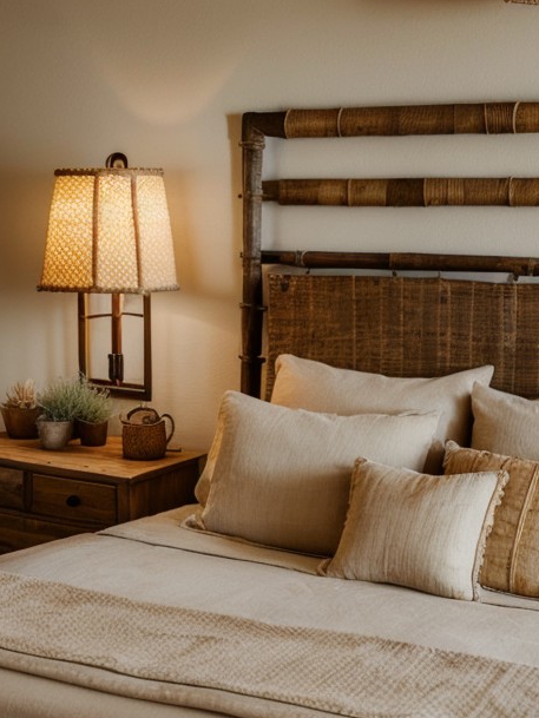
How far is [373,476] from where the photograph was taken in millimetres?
2819

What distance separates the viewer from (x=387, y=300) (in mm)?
3570

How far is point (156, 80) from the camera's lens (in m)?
3.99

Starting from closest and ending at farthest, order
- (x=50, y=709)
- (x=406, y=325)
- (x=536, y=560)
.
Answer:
1. (x=50, y=709)
2. (x=536, y=560)
3. (x=406, y=325)

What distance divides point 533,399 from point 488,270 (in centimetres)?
38

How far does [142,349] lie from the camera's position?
4.09 meters

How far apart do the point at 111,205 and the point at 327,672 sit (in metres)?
1.89

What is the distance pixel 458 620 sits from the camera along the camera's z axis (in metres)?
2.48

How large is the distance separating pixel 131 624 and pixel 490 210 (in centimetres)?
169

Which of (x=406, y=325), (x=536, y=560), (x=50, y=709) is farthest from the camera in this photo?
(x=406, y=325)

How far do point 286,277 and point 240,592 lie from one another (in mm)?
1302

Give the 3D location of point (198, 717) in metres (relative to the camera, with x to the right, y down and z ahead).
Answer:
(-0.11, 0.58, 2.01)

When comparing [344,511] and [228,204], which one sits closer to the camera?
[344,511]

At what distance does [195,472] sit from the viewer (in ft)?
12.5

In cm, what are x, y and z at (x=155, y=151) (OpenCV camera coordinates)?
(-36, -66, 401)

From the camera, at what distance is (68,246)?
3.69 m

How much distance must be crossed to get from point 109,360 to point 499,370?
1.30 meters

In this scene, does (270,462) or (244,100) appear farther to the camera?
(244,100)

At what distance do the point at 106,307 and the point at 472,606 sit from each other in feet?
6.45

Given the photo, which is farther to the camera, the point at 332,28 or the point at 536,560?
the point at 332,28

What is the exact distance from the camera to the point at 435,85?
11.7ft

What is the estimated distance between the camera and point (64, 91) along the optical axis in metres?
4.16

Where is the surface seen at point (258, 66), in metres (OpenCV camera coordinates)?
(-0.03, -0.88, 3.82)
